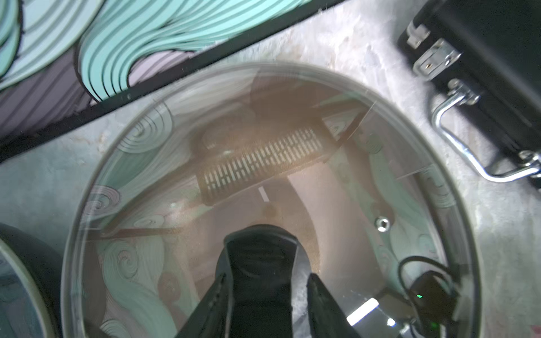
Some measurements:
<question>Let me know the depth of the black case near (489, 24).</question>
<answer>19.3 centimetres</answer>
<question>As viewed from the wrist camera, by how much is the black case above or below the gripper's line?</question>
<answer>Up by 12.8 centimetres</answer>
<question>Could you work out how far sideways the hand needs to shift to line up with the black case?</question>
<answer>Right by 22.6 centimetres</answer>
